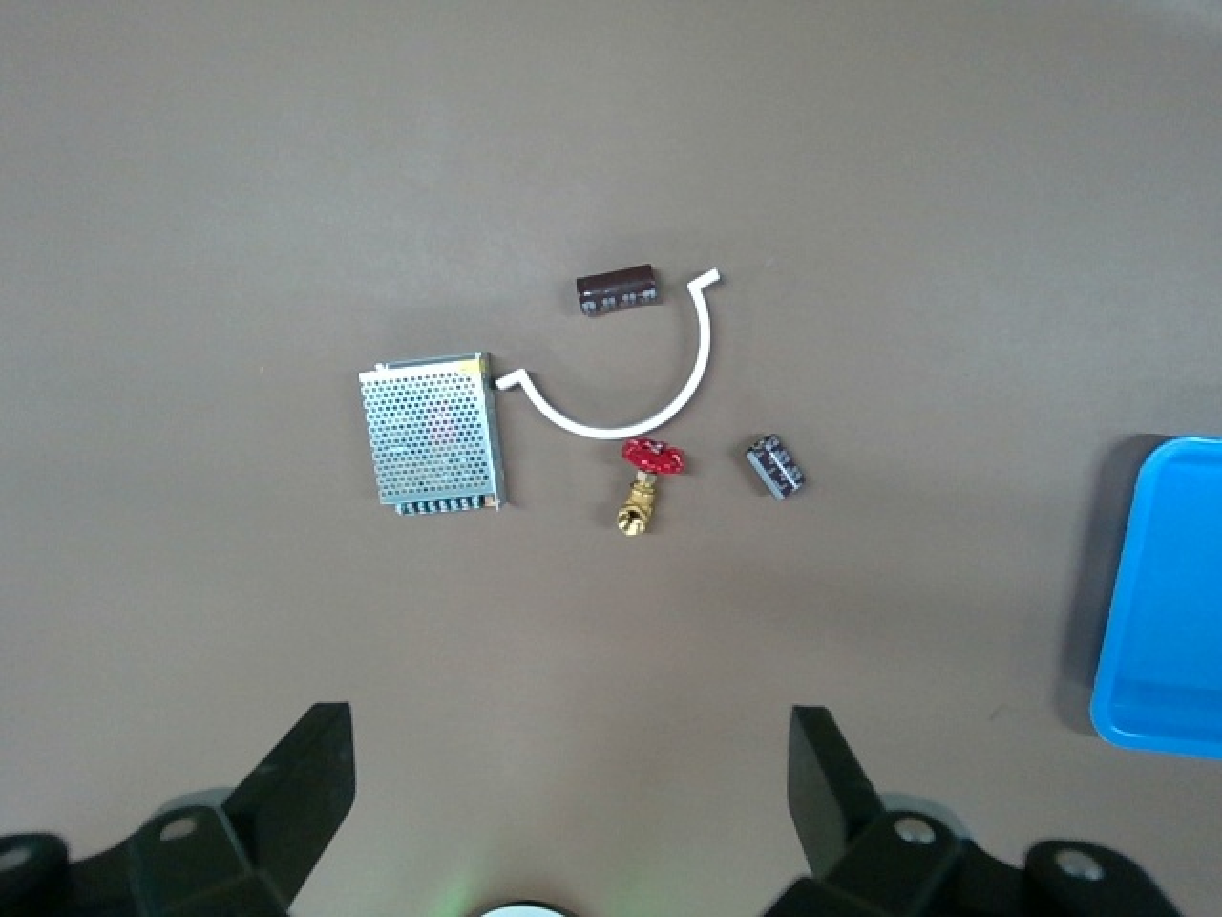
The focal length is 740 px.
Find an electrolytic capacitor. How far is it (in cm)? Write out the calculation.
Pixel: (619, 289)
Opposite edges: (579, 298), (660, 282)
Size in the image = sqrt((660 - 579)^2 + (298 - 282)^2) = 83 px
Actual size ≈ 6.5 cm
Distance from the camera = focal length * actual size / size in the image = 740 * 6.5 / 83 = 58.0 cm
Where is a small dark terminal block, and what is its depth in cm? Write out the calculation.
Pixel: (772, 463)
Opposite edges: (757, 439), (792, 491)
Size in the image = sqrt((792 - 757)^2 + (491 - 439)^2) = 63 px
Actual size ≈ 5.2 cm
Distance from the camera = focal length * actual size / size in the image = 740 * 5.2 / 63 = 61.1 cm
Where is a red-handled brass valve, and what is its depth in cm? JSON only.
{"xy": [646, 482], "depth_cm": 60.9}
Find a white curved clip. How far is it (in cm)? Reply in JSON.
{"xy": [701, 352], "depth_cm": 59.6}
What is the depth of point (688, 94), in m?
0.581
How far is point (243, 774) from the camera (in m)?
0.699
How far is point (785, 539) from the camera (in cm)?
63.3
